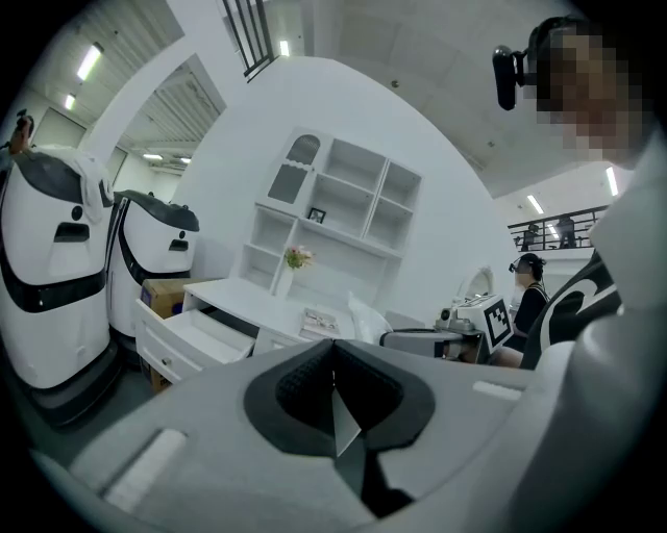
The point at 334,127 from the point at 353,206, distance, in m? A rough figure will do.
0.87 metres

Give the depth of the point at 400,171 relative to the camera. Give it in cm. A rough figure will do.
103 centimetres

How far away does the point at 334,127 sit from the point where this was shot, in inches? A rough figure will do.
48 inches

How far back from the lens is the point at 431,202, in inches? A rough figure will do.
51 inches

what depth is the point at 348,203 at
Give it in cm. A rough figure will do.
121 centimetres

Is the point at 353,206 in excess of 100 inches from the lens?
no

